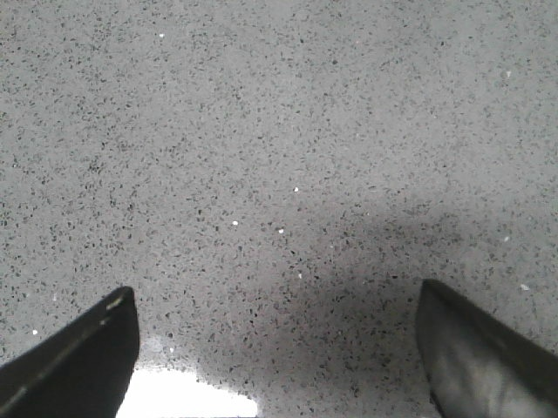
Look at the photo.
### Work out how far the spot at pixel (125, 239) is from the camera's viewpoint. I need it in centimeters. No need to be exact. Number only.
26

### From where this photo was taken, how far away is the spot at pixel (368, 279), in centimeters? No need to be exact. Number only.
25

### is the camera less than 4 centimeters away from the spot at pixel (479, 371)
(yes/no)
No

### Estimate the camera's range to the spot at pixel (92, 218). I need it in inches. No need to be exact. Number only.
10

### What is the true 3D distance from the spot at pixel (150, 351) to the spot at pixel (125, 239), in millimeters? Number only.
66

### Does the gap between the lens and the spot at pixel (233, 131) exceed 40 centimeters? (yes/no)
No

